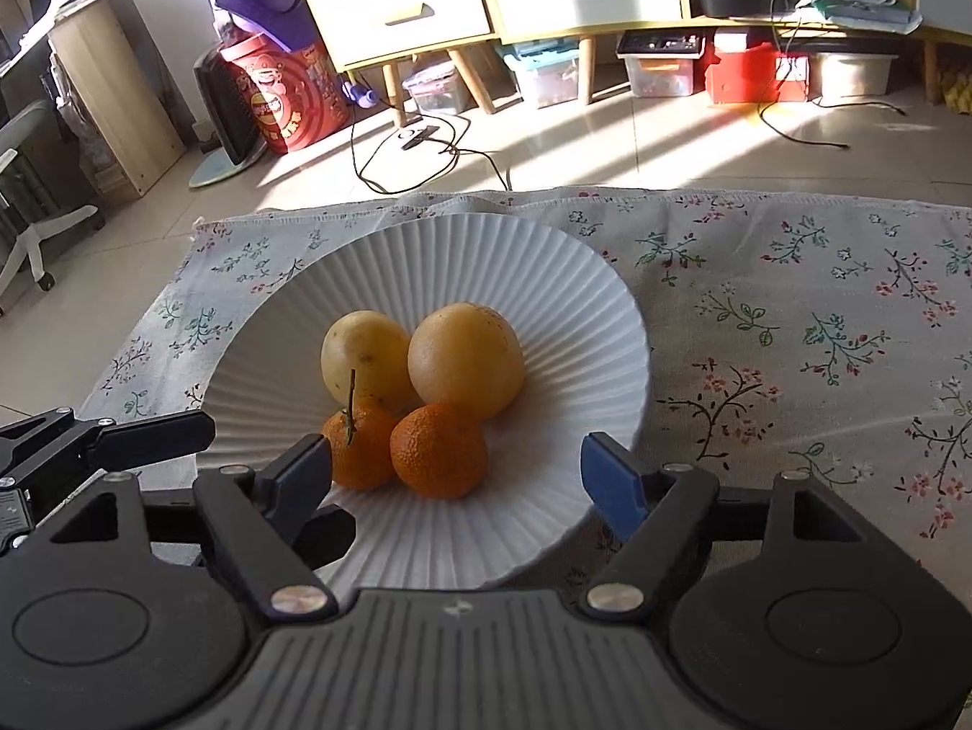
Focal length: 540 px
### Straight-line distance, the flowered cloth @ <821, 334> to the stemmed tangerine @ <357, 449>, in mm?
Straight line: 171 mm.

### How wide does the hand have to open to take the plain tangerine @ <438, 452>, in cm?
It's about 3 cm across.

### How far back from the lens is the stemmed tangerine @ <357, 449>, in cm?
16 cm.

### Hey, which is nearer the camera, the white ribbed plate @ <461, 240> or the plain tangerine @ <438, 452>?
The plain tangerine, I think.

